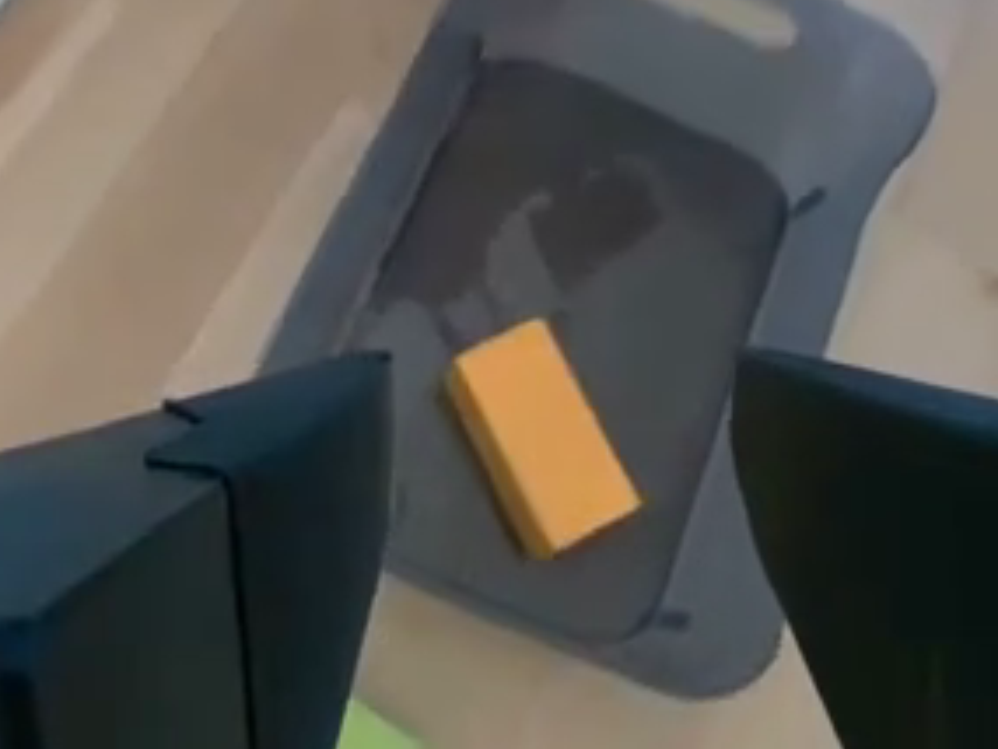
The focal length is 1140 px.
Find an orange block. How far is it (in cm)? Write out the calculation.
Position in the image: (516, 397)
Edge pixels: (486, 345), (587, 533)
Size in pixels = √((587 - 486)² + (533 - 345)²) = 213 px
Actual size ≈ 5.9 cm
Depth = focal length × actual size / size in pixels = 1140 × 5.9 / 213 = 31.6 cm
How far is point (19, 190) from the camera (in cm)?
36.1
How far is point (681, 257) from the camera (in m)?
0.383
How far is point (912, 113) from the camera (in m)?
0.337
